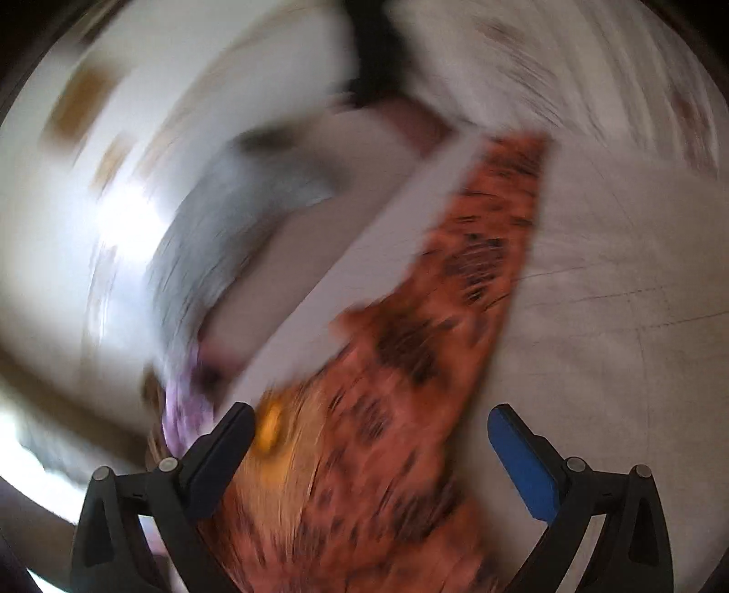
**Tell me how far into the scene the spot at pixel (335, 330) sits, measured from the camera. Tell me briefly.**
Maybe 413 mm.

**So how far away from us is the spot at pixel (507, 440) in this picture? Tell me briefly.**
Estimated at 87 mm.

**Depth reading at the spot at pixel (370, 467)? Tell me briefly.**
Maybe 243 mm.

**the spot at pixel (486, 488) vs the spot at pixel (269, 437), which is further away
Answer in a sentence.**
It would be the spot at pixel (269, 437).

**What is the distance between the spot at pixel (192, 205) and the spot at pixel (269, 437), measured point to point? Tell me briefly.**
Around 523 mm, point to point.

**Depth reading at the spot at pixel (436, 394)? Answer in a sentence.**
Its depth is about 233 mm.

